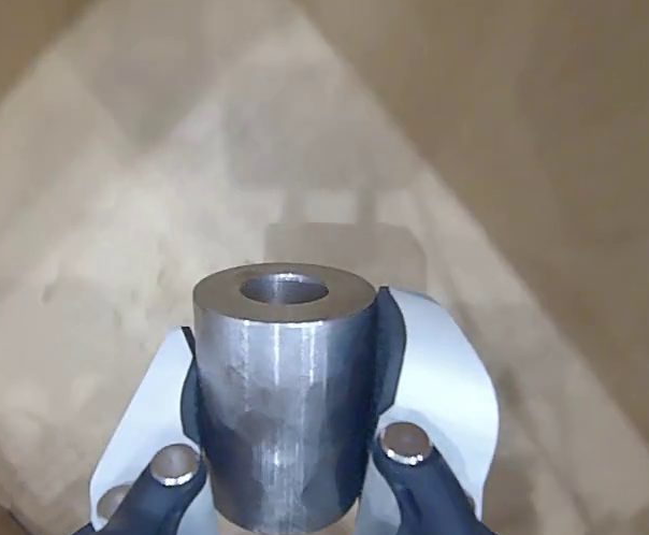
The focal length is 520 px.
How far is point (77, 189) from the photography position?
0.184 metres

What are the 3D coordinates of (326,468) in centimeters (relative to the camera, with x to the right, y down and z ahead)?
(-0.1, 4.1, 9.9)

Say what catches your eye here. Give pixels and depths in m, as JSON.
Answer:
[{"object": "short metal cylinder", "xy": [283, 430], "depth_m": 0.095}]

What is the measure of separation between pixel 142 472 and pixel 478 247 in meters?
0.134

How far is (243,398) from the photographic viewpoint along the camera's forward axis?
0.311 feet

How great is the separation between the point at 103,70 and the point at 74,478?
6.06 inches

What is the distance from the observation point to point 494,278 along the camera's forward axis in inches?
7.16

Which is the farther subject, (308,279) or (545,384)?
(545,384)

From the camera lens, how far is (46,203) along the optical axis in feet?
0.605

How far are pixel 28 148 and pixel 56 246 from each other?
0.119 ft

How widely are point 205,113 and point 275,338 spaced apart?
0.377 ft

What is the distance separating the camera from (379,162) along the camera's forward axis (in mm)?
180

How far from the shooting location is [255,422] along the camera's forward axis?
9.5cm

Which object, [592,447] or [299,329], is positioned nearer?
[299,329]

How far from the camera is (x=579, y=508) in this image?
0.619 ft

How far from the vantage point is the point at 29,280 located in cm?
18.7

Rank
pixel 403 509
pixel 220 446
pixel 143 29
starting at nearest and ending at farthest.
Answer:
1. pixel 403 509
2. pixel 220 446
3. pixel 143 29

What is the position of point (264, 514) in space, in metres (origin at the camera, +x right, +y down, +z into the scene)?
(-0.013, 0.050, 0.100)
